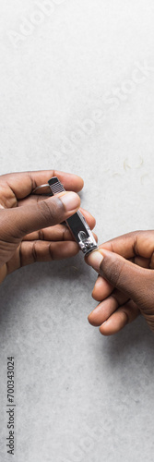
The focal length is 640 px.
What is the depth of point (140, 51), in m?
0.652
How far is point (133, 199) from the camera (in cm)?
64.4
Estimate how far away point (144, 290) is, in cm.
57.7
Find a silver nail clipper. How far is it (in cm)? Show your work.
Pixel: (75, 221)
Opposite edges: (49, 179), (92, 250)
Apparent span = √((92 - 49)² + (250 - 179)²) = 83 px
Real span ≈ 7.8 cm
Distance from the camera = focal length × real span / apparent span = 640 × 7.8 / 83 = 60.1 cm
